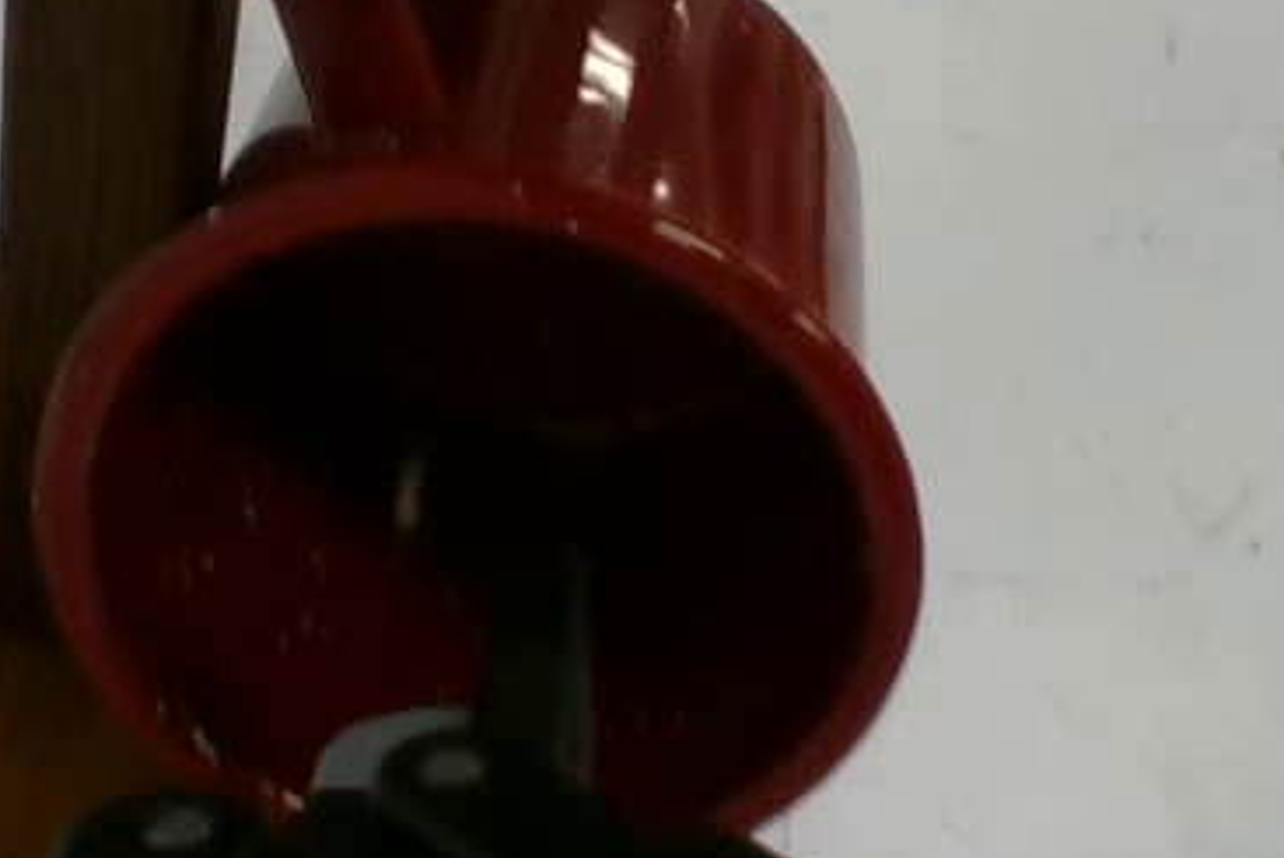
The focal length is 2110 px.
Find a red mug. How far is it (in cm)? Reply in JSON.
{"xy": [533, 288], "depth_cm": 31.9}
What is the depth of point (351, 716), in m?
0.276
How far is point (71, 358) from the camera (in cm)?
23.3
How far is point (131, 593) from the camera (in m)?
0.256
